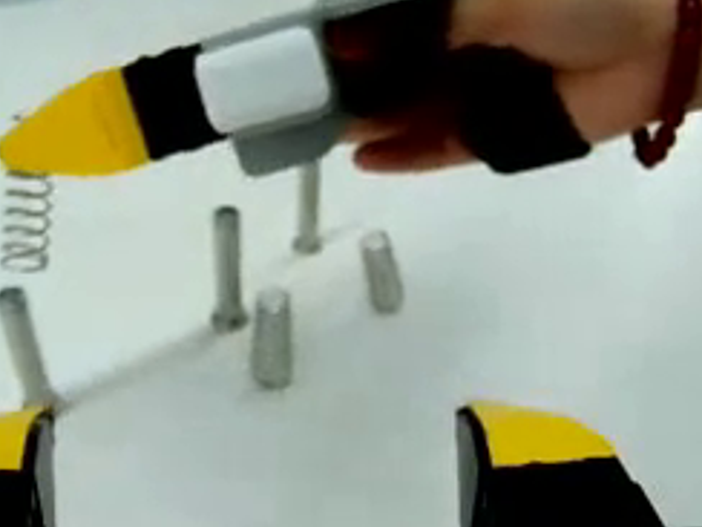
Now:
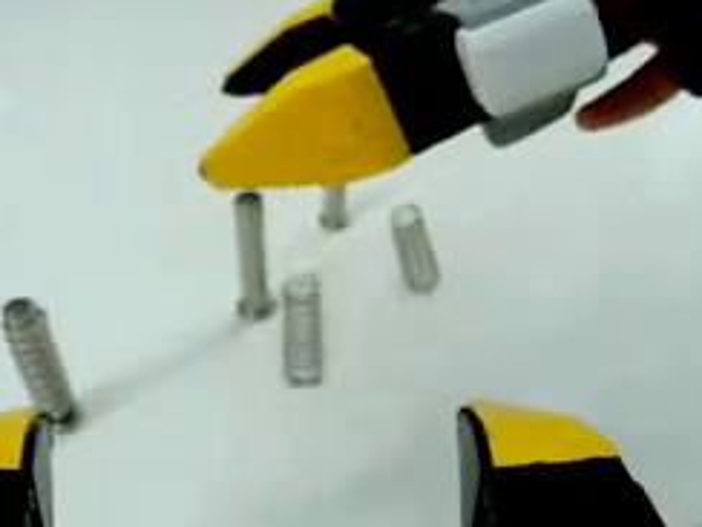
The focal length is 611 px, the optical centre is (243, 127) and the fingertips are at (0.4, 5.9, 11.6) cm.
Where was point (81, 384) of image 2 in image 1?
[57, 378]
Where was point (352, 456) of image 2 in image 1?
[318, 457]
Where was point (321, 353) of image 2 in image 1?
[292, 364]
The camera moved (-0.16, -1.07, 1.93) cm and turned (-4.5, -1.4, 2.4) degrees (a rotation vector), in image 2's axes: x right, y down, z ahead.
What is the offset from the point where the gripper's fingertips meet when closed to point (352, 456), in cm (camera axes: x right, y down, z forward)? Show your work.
Same point in image 1: (318, 457)
Lens distortion: large, but it mostly cancels out here
Without the rotation = (318, 457) rotated by (4.5, 1.4, -2.4) degrees = (342, 395)
Disparity in y = 395 - 456 = -61 px
Pixels from centre = 395 - 127 = 268 px
Depth = (focal length * move down - pixels from centre * move ahead) / disparity = (611 * (-1.07) - 268 * 1.93) / (-61) = (-653.77 - 517.24) / (-61) = -1171.01 / (-61) = 19.2 cm
Right of the camera ~ 3.8 cm
Down from the camera ~ 11.6 cm
Offset = (right, down, depth) - fingertips = (3.8, 11.6, 19.2) - (0.4, 5.9, 11.6) = (3.4, 5.7, 7.6) cm
Between the fingers? no
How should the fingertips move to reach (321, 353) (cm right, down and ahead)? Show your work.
Same point in image 1: (292, 364)
Lens distortion: small
Without the rotation = (292, 364) rotated by (4.5, 1.4, -2.4) degrees = (314, 308)
Disparity in y = 308 - 353 = -45 px
Pixels from centre = 308 - 127 = 181 px
Depth = (focal length * move down - pixels from centre * move ahead) / disparity = (611 * (-1.07) - 181 * 1.93) / (-45) = (-653.77 - 349.33) / (-45) = -1003.1 / (-45) = 22.3 cm
Right of the camera ~ 3.0 cm
Down from the camera ~ 8.6 cm
Offset = (right, down, depth) - fingertips = (3.0, 8.6, 22.3) - (0.4, 5.9, 11.6) = (2.6, 2.7, 10.7) cm
Between the fingers? no
